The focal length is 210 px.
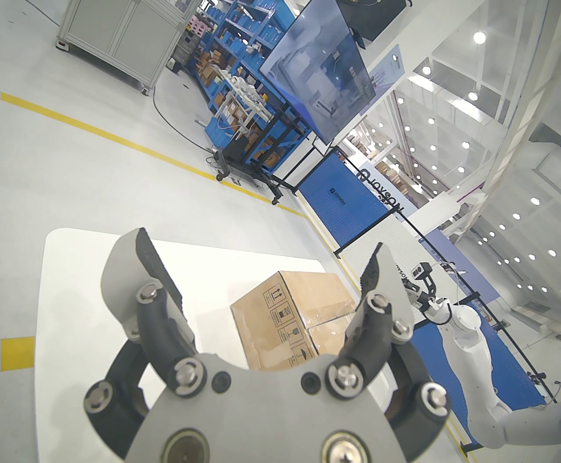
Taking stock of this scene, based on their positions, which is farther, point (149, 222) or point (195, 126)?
point (195, 126)

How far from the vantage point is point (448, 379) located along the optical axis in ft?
7.630

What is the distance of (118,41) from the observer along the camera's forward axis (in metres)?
2.006

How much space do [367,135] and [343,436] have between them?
277.32 inches

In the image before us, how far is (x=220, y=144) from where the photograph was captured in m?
2.809

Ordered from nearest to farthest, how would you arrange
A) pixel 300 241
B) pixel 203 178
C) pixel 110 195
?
pixel 110 195 → pixel 203 178 → pixel 300 241

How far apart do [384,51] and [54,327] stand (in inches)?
144.25

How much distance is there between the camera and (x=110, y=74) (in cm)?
218.5

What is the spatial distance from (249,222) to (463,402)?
3264 mm

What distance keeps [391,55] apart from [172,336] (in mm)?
3769

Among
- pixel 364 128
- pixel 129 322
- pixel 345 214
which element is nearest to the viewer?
pixel 129 322

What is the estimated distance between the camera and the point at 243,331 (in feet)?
1.417

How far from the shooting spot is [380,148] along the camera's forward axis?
236.76 inches

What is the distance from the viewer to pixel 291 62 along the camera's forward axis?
183.5cm

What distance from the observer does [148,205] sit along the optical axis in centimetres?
138.7

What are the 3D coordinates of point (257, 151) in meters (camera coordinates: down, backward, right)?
(-1.196, -2.962, -0.147)

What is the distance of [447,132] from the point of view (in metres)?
4.770

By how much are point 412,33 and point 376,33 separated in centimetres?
42.9

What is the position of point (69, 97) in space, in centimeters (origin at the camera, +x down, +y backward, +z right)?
(-106.7, -148.4, -154.5)

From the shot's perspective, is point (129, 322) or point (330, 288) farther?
point (330, 288)

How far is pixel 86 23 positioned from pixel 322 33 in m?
2.265

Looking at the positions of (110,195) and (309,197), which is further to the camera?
(309,197)

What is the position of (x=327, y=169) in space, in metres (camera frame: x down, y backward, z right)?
(-1.188, -3.762, 1.063)
